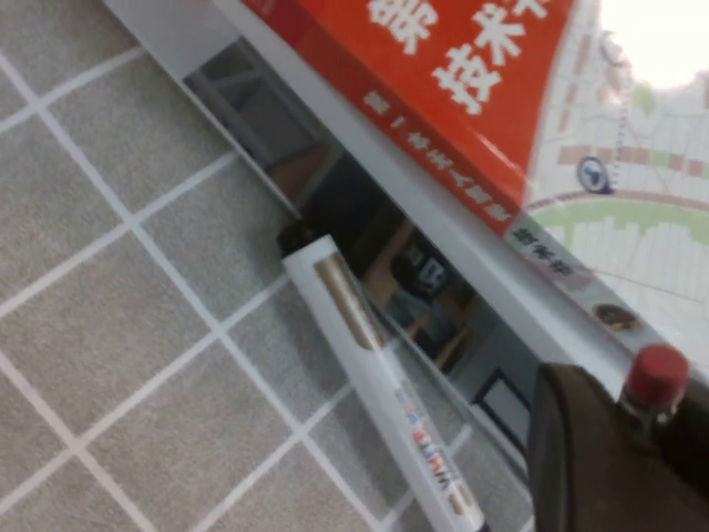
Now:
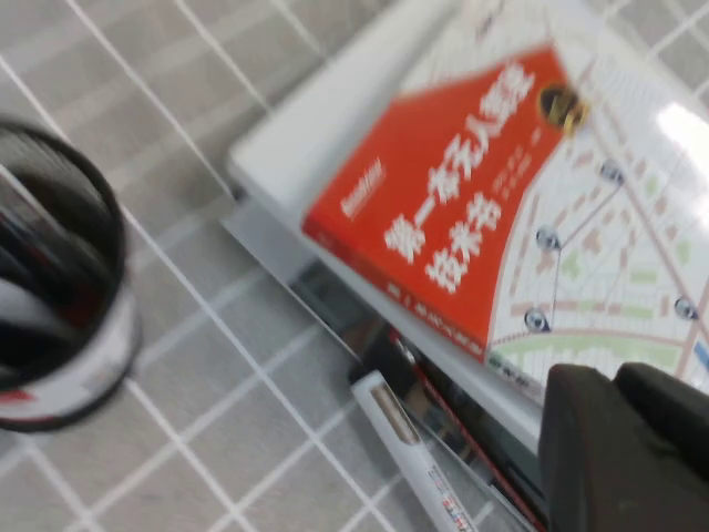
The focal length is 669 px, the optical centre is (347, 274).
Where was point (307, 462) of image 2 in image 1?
[204, 368]
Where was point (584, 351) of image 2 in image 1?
[654, 229]
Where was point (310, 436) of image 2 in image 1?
[212, 327]
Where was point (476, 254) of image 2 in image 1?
[514, 56]
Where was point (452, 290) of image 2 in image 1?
[474, 114]
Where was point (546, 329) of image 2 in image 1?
[606, 191]
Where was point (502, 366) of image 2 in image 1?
[536, 242]
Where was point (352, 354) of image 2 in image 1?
[285, 202]
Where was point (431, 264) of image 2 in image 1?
[443, 64]
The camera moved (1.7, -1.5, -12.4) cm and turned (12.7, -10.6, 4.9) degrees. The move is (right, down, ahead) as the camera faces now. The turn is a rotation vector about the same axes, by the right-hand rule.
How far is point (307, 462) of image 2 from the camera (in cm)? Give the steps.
In image 1: (204, 368)
Lens distortion: small
With the camera's turn undone = (204, 368) rotated by (-12.7, 10.6, -4.9) degrees = (341, 530)
Parallax in y = 530 - 462 = 68 px
Pixels from centre = 530 - 274 = 256 px
Depth = (focal length · move down - pixels from centre · move ahead) / parallax = (669 · (-1.5) - 256 · (-12.4)) / 68 = (-1003.5 - (-3174.4)) / 68 = 2170.9 / 68 = 31.9 cm
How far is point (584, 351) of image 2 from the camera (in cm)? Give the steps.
In image 1: (654, 229)
Lens distortion: small
With the camera's turn undone = (654, 229) rotated by (-12.7, 10.6, -4.9) degrees = (823, 347)
Parallax in x = 823 - 584 = 239 px
Pixels from centre = 823 - 347 = 476 px
Depth = (focal length · move right - pixels from centre · move ahead) / parallax = (669 · 1.7 - 476 · (-12.4)) / 239 = (1137.3 - (-5902.4)) / 239 = 7039.7 / 239 = 29.5 cm
